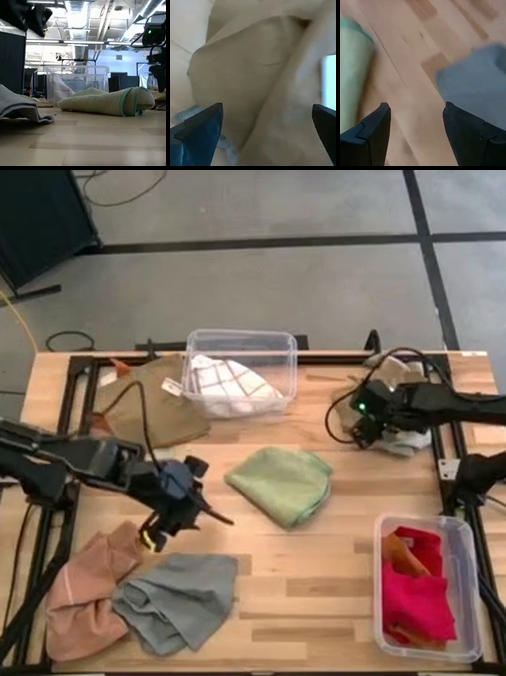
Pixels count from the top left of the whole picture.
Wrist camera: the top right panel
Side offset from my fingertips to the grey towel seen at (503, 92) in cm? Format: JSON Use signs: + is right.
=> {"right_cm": 13}
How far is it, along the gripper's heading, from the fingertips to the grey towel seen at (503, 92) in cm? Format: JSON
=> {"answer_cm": 9}
